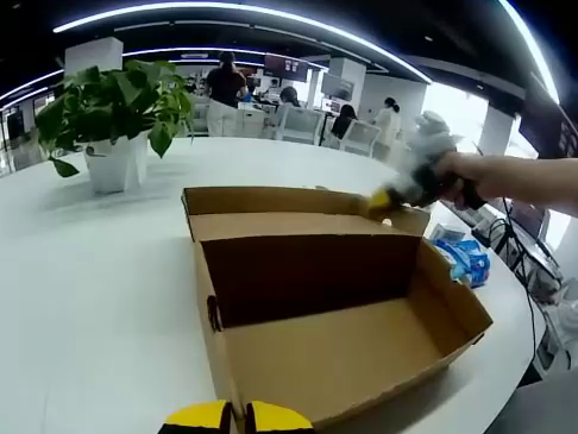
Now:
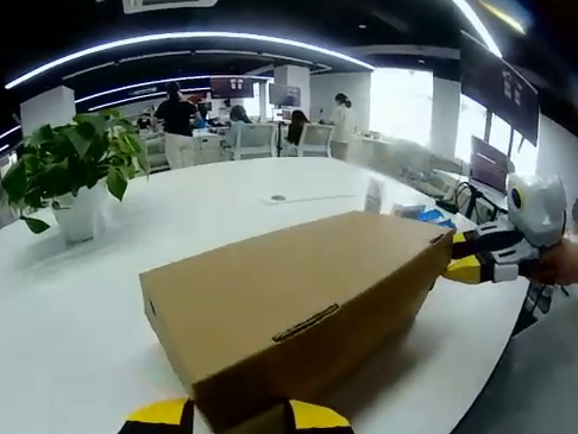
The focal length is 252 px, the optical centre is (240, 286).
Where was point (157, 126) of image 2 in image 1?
[202, 92]
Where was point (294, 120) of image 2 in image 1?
[342, 114]
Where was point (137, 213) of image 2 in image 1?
[172, 174]
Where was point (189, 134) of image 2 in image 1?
[234, 106]
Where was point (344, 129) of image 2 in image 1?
[387, 132]
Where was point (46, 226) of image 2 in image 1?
[75, 171]
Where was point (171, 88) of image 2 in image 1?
[225, 58]
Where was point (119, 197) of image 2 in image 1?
[160, 154]
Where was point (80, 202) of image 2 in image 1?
[116, 152]
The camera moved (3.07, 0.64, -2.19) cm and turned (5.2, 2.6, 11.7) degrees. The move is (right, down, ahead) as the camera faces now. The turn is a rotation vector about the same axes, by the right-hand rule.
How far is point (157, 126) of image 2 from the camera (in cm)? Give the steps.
Match in image 1: (202, 92)
Lens distortion: too large to triangulate
Depth by eye ≈ 238.1 cm
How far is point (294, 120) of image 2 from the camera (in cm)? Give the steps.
Match in image 1: (342, 114)
Lens distortion: too large to triangulate
Depth by eye ≈ 267.6 cm
